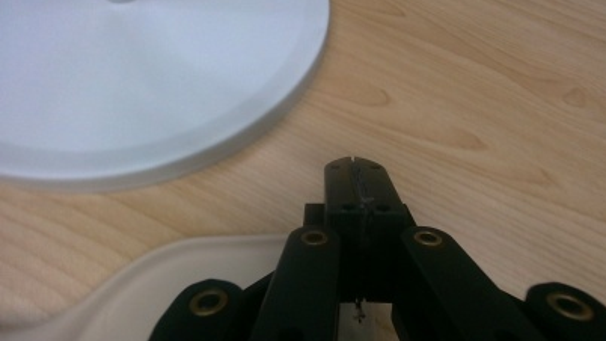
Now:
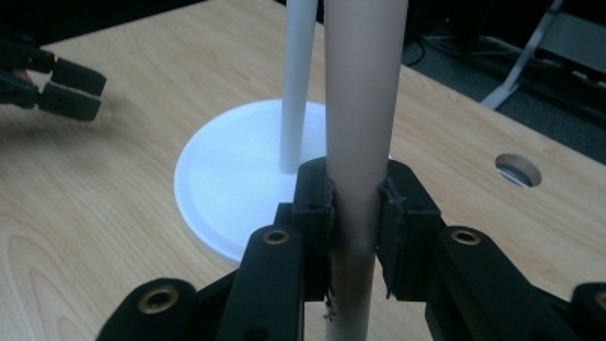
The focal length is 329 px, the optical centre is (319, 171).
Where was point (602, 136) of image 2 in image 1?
out of view
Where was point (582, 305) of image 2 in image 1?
on the gripper
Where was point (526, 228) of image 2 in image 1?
[533, 38]
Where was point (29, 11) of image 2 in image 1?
out of view
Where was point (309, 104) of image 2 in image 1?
out of view
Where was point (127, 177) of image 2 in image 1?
out of view
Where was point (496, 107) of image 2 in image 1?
out of view
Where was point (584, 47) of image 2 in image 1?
out of view
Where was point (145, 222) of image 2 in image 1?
out of view
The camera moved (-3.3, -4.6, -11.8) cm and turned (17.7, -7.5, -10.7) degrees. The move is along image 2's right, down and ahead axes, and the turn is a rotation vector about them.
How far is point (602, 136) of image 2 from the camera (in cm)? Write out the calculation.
In image 1: out of view, so can't triangulate
Estimated depth ≈ 144.3 cm
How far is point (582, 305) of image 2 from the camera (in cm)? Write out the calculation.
In image 1: it moves with the camera, so can't triangulate
Estimated depth ≈ 5.6 cm
